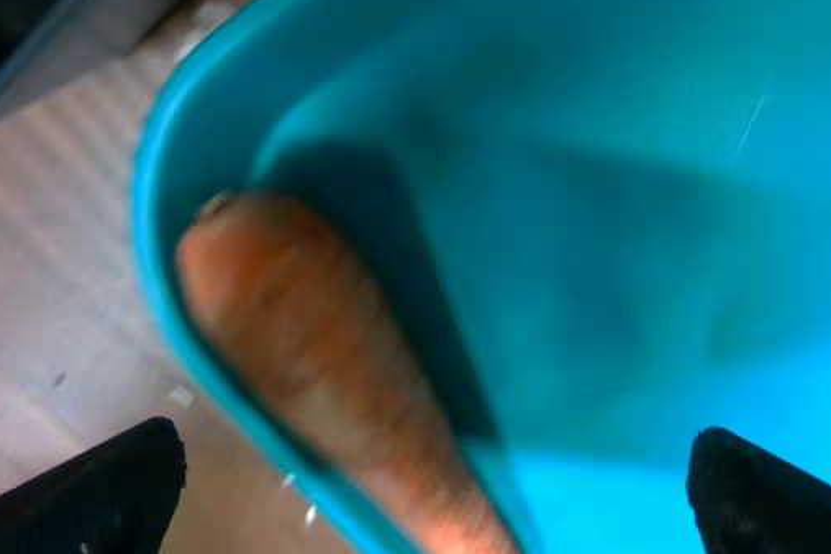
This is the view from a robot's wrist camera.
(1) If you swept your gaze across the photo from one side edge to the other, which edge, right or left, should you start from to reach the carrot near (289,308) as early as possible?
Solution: left
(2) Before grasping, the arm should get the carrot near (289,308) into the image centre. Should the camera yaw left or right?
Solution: left
